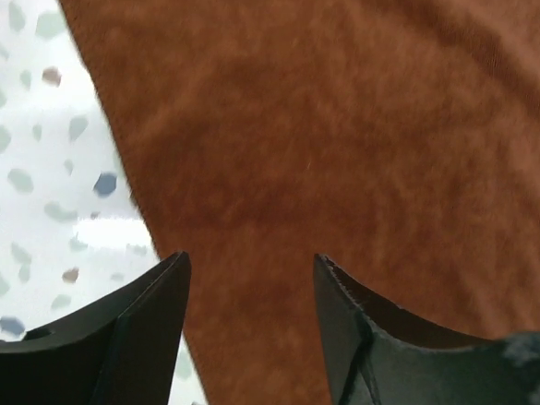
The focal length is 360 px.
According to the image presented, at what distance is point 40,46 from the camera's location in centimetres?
19.4

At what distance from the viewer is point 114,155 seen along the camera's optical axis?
211 mm

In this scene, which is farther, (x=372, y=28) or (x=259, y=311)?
(x=259, y=311)

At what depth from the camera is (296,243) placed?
0.229m

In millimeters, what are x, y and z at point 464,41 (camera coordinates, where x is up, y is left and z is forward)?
(95, -116, 211)

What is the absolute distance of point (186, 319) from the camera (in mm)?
235

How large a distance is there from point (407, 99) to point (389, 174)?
47 millimetres

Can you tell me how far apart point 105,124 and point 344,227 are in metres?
0.157

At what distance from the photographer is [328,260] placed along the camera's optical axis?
0.132 meters

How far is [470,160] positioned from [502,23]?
3.23 inches

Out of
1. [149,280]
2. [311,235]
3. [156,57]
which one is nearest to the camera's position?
[149,280]

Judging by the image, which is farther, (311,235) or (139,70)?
(311,235)

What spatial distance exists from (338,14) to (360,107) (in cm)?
5.4

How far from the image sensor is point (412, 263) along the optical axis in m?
0.240

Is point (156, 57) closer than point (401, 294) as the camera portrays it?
Yes

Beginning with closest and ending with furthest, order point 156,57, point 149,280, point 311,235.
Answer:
point 149,280, point 156,57, point 311,235

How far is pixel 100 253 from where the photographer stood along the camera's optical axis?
224 millimetres

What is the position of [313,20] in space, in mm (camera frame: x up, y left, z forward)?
(103, -25, 202)

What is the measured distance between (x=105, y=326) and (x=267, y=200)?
5.93 inches

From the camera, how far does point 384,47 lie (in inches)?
8.20

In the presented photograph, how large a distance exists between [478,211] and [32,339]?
24.9cm

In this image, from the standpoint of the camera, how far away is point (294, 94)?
0.689ft

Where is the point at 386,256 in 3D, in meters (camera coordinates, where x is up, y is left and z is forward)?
(-0.036, -0.077, 0.237)
